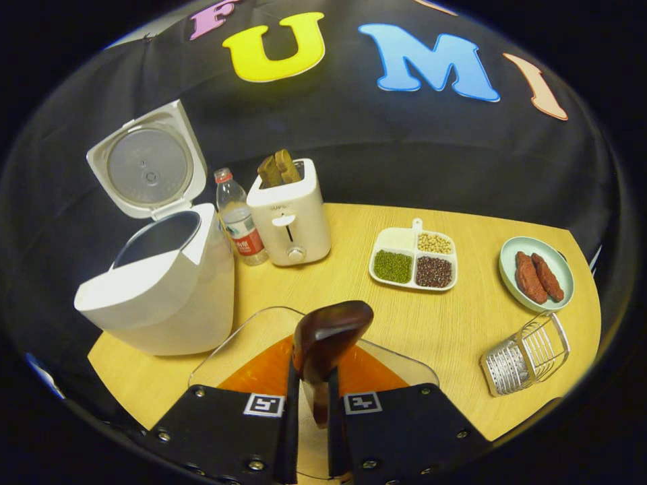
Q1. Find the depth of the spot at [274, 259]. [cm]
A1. The range from the camera to the spot at [274, 259] is 41.1 centimetres.

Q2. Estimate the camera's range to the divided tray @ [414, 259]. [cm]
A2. From the viewpoint of this photo, the divided tray @ [414, 259] is 36.5 centimetres away.

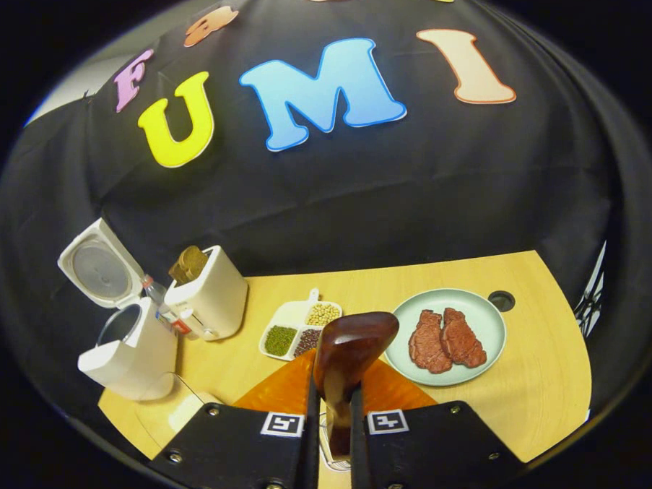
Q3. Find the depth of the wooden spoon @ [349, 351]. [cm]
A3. The range from the camera to the wooden spoon @ [349, 351] is 7.5 centimetres.

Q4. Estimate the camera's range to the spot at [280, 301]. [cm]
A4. From the viewpoint of this photo, the spot at [280, 301] is 54.0 centimetres away.

